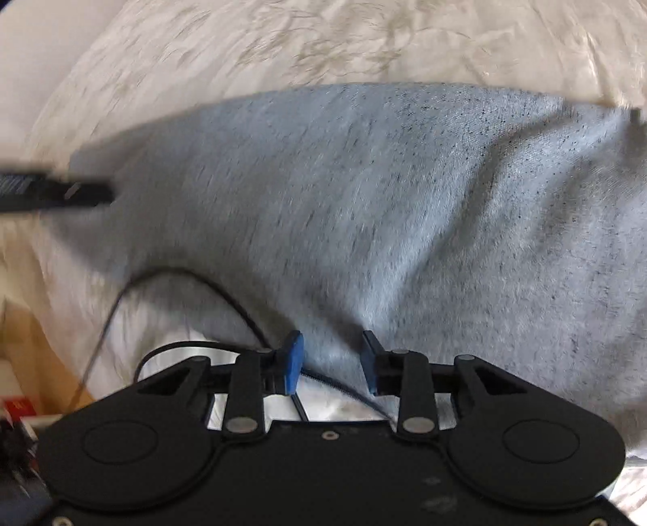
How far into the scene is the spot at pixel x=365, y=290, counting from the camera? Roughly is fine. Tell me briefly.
The depth is 16 cm.
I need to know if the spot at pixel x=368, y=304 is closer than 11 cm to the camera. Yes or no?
No.
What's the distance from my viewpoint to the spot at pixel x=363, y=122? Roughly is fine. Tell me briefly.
Approximately 17 cm.
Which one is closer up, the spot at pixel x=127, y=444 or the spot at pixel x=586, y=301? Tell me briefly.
The spot at pixel x=127, y=444 is closest.
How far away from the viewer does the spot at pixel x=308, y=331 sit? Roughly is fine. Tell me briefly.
Depth: 16 cm.
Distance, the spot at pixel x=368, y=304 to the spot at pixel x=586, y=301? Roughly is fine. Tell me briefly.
Around 12 cm.
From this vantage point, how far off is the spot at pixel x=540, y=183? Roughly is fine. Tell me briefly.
13 cm or so.
